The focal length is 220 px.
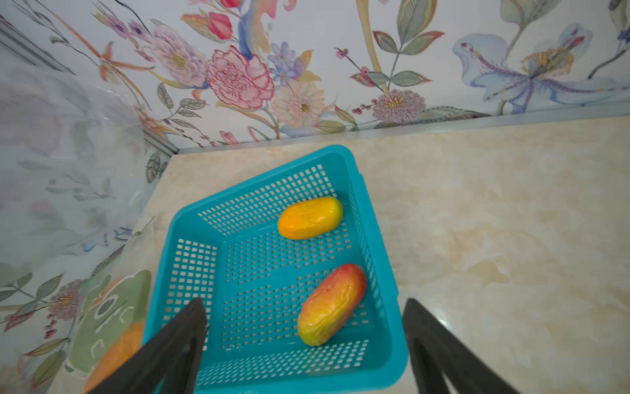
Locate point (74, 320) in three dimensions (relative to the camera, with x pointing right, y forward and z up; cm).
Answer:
(-59.7, 56.5, -31.6)

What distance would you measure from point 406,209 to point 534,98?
0.813 ft

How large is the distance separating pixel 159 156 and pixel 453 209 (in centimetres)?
82.7

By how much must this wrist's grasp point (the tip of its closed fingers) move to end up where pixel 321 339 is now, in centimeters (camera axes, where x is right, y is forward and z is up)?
(1.7, 18.5, -12.8)

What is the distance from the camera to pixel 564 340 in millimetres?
225

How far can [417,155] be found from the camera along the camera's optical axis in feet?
1.246

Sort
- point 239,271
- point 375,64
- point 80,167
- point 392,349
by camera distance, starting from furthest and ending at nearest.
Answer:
point 80,167 → point 239,271 → point 375,64 → point 392,349

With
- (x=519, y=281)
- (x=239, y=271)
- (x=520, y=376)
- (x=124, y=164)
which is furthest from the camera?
(x=124, y=164)

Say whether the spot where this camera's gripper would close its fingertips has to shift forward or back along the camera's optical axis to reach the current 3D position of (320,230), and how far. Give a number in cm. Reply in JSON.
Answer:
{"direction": "forward", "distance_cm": 25.1}

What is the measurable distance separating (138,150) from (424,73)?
779 millimetres

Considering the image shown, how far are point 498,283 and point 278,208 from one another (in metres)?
0.324

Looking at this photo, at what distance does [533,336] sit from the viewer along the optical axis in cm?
23.5

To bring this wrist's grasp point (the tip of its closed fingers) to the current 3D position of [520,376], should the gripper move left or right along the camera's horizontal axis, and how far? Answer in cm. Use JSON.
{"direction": "right", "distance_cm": 21.8}

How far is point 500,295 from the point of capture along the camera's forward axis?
259 mm

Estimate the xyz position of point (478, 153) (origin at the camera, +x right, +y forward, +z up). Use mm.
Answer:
(265, 340, 52)

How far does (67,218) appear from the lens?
1.792 feet

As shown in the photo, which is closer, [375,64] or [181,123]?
[375,64]

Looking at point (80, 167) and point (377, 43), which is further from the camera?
point (80, 167)

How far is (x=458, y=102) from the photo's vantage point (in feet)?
1.211

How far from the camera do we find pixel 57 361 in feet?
1.765

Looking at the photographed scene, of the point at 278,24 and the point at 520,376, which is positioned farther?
the point at 278,24

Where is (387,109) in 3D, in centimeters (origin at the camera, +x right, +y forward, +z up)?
(14.9, 41.4, 13.9)

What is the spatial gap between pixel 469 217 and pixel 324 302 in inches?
9.01

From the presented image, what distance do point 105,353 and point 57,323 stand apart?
1.056ft

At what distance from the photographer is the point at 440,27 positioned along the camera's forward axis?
0.285m

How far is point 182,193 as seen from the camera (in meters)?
0.616

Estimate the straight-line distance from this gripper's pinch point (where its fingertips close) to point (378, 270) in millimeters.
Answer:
152
